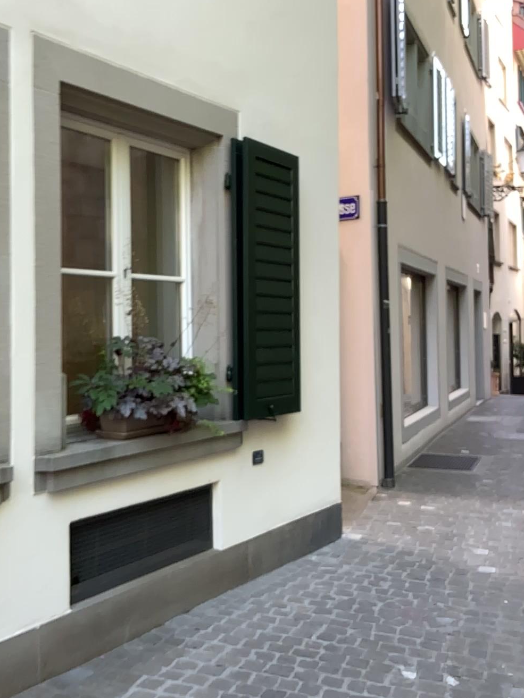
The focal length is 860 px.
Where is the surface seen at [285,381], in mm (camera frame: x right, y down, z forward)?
(131, 183, 4884)

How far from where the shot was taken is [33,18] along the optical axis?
3354 millimetres

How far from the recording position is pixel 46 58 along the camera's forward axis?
3.45 metres

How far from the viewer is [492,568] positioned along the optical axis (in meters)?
5.02

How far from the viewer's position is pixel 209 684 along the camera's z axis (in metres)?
3.44

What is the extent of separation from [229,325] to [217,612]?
4.74ft

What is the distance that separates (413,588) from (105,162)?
2.72 metres

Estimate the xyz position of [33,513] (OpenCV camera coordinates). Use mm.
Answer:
(-909, 652, 3435)

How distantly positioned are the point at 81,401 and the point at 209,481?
969mm

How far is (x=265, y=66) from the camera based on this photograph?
4.92 metres

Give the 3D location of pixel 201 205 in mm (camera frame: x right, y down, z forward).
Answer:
(-325, -766, 4567)

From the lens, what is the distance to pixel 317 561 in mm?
5031

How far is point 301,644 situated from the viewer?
152 inches

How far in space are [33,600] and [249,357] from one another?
5.65ft

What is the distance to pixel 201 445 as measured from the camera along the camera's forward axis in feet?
13.9

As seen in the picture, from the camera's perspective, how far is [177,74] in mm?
4186

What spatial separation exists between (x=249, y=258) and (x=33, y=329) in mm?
1482
